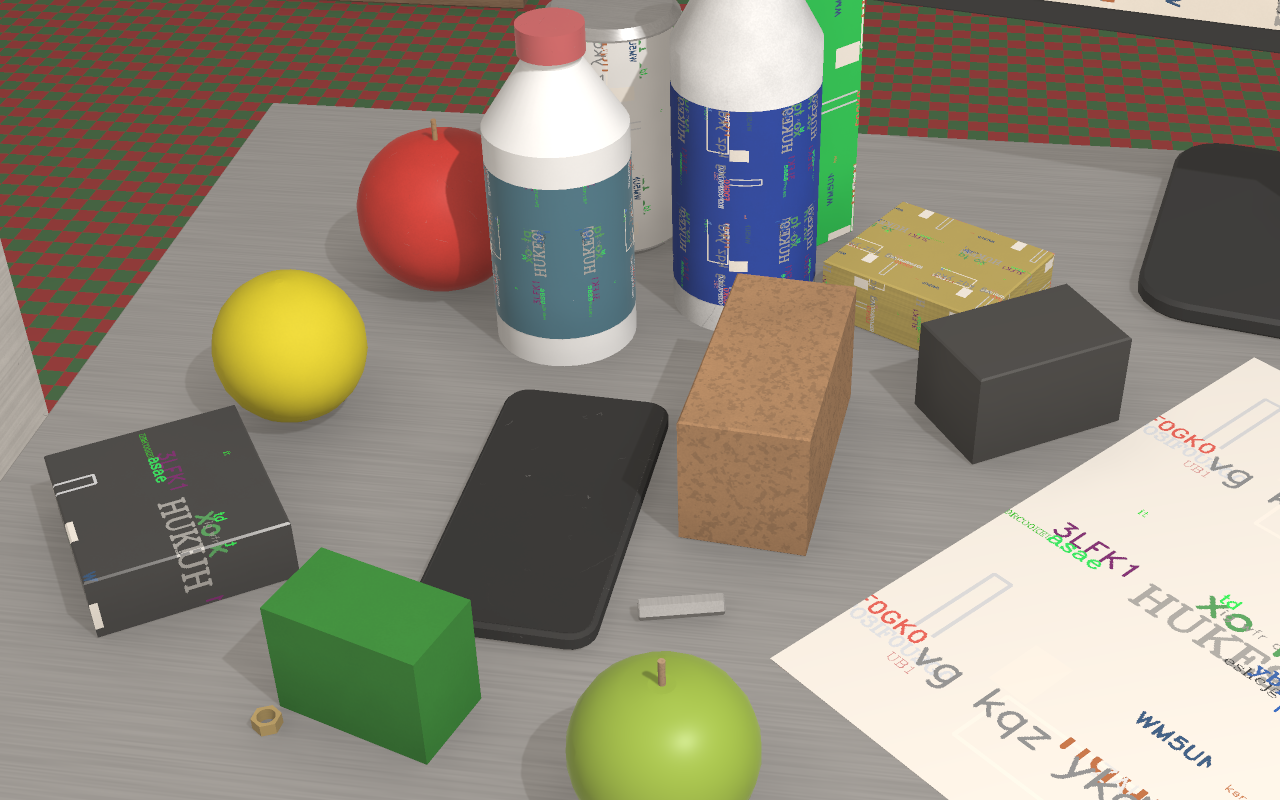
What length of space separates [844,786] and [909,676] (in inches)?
2.32

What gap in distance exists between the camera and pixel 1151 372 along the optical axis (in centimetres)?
79.8

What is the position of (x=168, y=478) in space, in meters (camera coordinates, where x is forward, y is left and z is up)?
(0.708, 0.188, -0.031)

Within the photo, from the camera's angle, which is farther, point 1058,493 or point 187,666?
point 1058,493

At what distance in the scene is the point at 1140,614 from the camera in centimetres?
67.1

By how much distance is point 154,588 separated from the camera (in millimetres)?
673

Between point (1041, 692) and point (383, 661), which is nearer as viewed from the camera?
point (383, 661)

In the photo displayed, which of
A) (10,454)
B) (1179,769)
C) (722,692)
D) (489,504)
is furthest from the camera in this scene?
(10,454)

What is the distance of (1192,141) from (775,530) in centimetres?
244.1

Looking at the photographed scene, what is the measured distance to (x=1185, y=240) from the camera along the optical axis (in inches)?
34.23

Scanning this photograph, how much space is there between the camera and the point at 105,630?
67.4cm

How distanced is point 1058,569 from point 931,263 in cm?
18.5

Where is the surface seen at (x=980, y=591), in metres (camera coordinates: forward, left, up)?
(0.683, -0.131, -0.074)

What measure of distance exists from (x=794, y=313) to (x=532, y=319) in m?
0.130

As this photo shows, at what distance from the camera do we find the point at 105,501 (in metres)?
0.697

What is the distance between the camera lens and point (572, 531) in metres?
0.706

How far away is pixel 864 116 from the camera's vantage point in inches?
119.43
